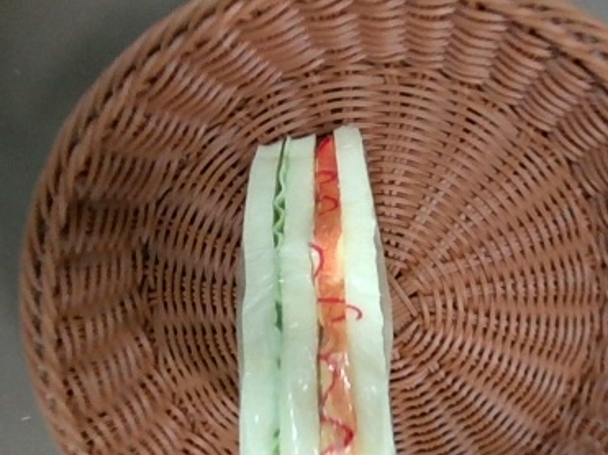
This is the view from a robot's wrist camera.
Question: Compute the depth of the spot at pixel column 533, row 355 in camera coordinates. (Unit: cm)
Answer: 29.2

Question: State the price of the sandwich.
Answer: Can't tell from the photo.

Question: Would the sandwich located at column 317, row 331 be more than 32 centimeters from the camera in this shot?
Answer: nope

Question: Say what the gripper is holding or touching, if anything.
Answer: Nothing; no gripper is visible.

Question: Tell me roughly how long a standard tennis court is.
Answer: A standard tennis court is about 23.77 metres long.

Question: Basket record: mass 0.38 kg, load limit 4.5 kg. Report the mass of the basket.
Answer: 0.38 kg

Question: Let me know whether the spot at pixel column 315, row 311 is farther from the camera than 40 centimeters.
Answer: nope

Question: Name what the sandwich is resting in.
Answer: A round brown woven basket.

